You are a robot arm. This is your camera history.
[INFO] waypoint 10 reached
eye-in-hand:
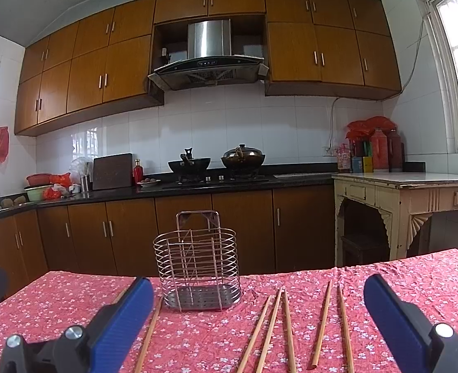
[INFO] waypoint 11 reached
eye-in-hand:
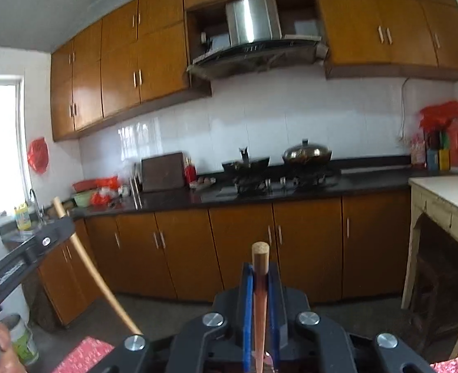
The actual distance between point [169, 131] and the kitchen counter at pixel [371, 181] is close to 154 centimetres.
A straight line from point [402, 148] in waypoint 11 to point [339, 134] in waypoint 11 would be 50 centimetres long.
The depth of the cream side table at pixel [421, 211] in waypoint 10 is 70 centimetres.
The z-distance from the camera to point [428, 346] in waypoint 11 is 75 centimetres.
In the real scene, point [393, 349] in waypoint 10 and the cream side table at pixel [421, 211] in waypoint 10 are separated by 89 centimetres, point to point.
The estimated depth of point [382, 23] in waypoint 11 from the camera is 109 centimetres.
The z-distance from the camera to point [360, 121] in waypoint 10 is 188 centimetres.
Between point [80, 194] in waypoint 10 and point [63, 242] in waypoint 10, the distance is 44 centimetres.
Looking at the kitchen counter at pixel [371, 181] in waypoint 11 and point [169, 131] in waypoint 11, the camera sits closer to the kitchen counter at pixel [371, 181] in waypoint 11.
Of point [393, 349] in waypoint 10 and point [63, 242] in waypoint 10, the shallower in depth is point [393, 349] in waypoint 10.
